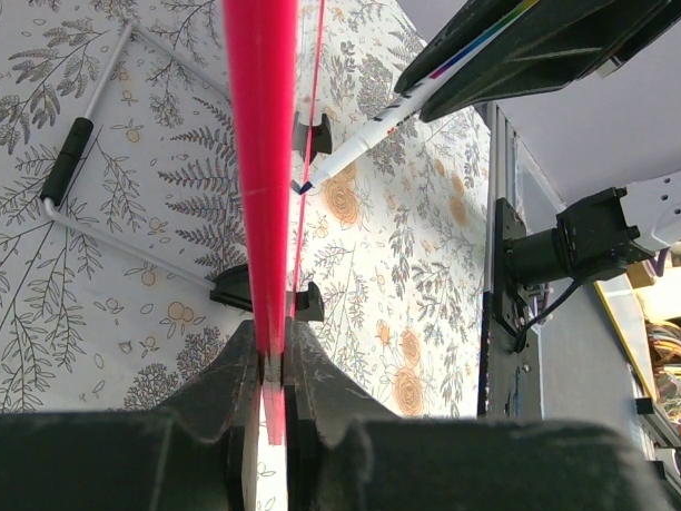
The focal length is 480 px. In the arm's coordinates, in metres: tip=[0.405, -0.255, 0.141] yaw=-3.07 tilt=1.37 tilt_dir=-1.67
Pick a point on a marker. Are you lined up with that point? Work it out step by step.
Marker: pixel (408, 102)
Where the gripper would land if it went straight down: (115, 391)
Gap right in the image ≈ 0.044 m
Gap up in the image ≈ 0.101 m
Image right, in the arm's axes = (cos(yaw), sin(yaw)) = (cos(-3.07), sin(-3.07)) = (-0.997, -0.072)
Image up, in the arm's axes = (-sin(yaw), cos(yaw)) = (0.072, -0.997)
Move = gap right * image right + gap up * image up = 0.044 * (-0.997, -0.072) + 0.101 * (0.072, -0.997) = (-0.037, -0.104) m
Target = tip + move = (0.405, -0.255) + (-0.037, -0.104) = (0.368, -0.359) m
Distance to move = sqrt((-0.037)^2 + (-0.104)^2) = 0.110 m
Lined up (within 0.02 m)? 0.110 >= 0.02, so no
